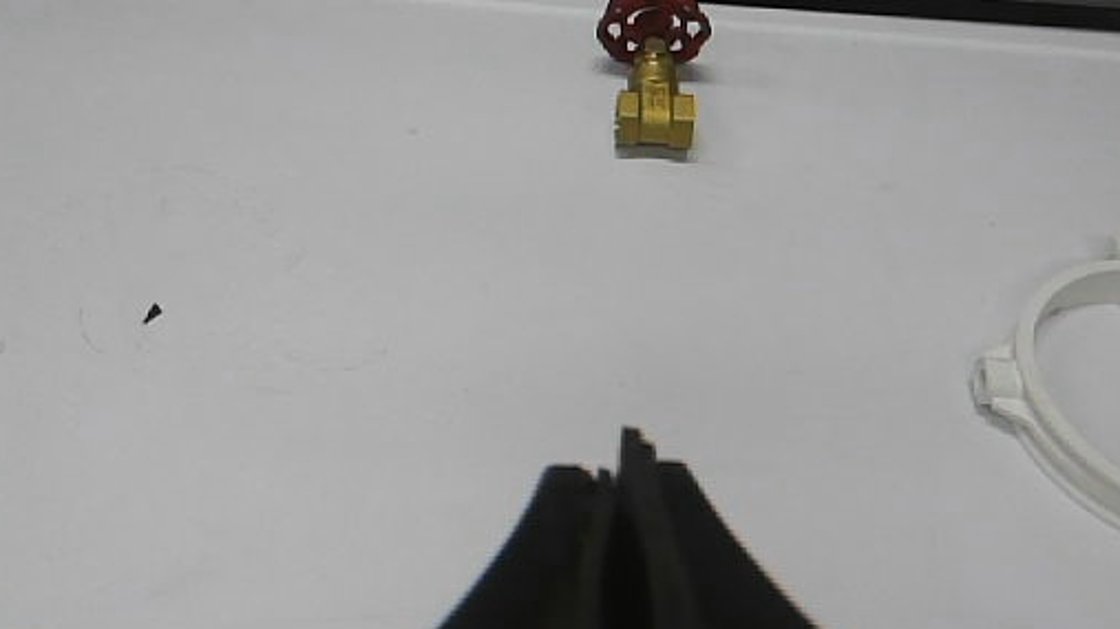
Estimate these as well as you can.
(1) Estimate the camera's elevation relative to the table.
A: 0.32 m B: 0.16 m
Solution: A
